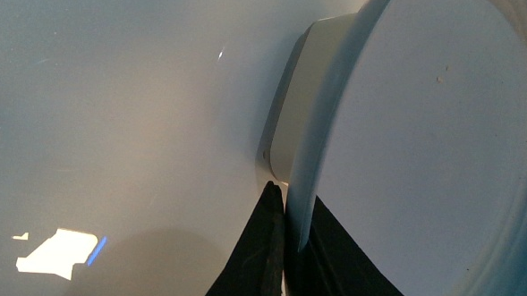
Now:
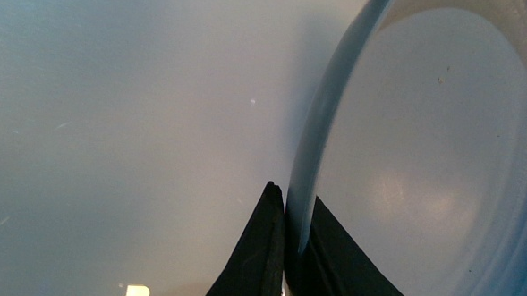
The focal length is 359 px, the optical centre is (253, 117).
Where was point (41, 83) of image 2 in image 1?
out of view
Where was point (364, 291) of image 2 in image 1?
on the gripper
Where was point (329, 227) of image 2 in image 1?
on the gripper
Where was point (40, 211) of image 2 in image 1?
out of view
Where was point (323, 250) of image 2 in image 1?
on the gripper
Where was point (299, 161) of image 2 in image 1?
on the gripper
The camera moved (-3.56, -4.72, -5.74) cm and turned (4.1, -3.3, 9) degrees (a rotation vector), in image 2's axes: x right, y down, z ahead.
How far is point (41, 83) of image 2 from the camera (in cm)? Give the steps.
Same point in image 1: out of view, so can't triangulate
Depth ≈ 33.8 cm
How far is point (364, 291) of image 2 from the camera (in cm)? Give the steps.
Same point in image 1: it moves with the camera, so can't triangulate
Depth ≈ 6.4 cm
